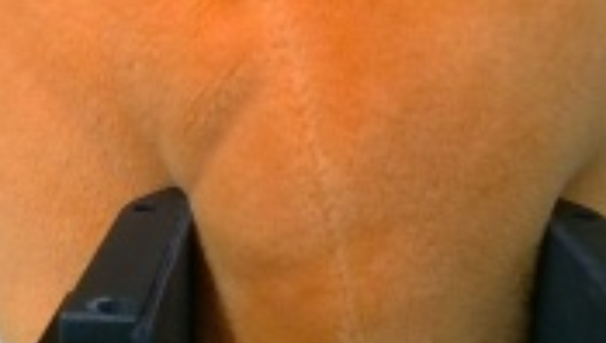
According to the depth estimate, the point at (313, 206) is 7.9 centimetres from the camera.
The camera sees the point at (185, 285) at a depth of 8.4 centimetres.
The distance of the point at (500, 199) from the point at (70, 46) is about 5.1 centimetres.
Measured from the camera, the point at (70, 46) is 8.6 centimetres away.
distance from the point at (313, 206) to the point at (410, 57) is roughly 1.9 centimetres
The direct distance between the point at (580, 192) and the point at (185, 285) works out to 5.2 centimetres.
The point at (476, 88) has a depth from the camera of 8.1 centimetres.
